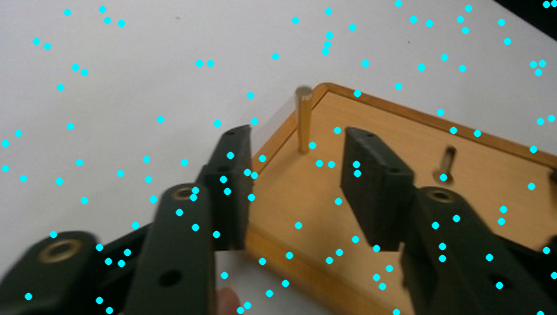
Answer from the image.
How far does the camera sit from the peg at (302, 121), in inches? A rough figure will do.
6 inches
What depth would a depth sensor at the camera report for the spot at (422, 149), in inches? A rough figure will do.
7 inches
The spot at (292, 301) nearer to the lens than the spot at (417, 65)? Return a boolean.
True
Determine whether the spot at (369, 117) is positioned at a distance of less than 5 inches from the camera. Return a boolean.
False
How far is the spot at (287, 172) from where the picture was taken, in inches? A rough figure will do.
7 inches
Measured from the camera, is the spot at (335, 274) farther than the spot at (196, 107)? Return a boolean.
False
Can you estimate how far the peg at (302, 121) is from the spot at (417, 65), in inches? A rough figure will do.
6 inches
